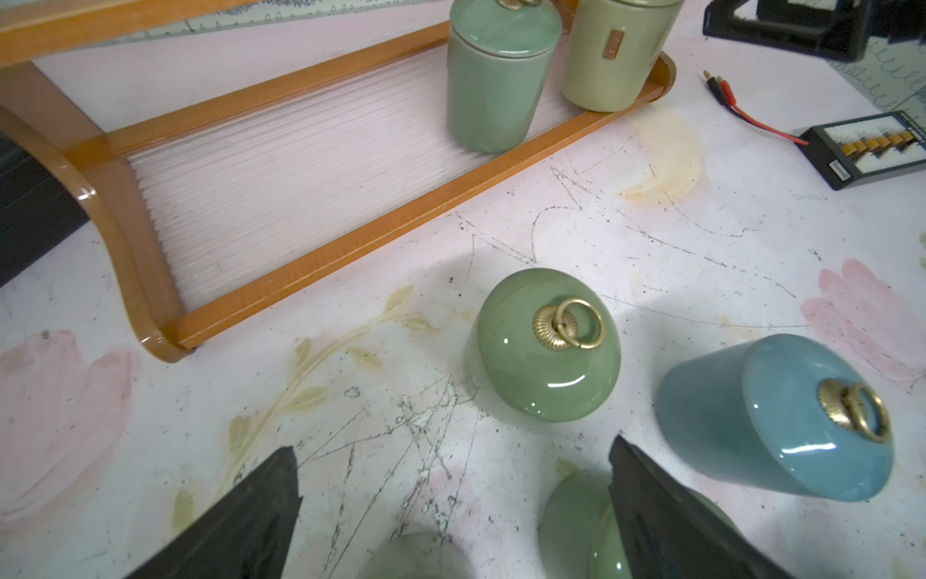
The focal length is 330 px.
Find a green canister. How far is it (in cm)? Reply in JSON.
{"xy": [503, 33], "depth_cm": 21.3}
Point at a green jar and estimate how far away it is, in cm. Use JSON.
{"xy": [548, 344], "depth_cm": 15.5}
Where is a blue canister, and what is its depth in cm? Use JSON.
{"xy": [769, 415], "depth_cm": 15.9}
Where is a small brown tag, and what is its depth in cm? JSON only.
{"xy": [615, 37], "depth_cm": 25.7}
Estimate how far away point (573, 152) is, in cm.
32.3
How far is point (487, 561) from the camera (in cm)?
19.0
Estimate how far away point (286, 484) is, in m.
0.09
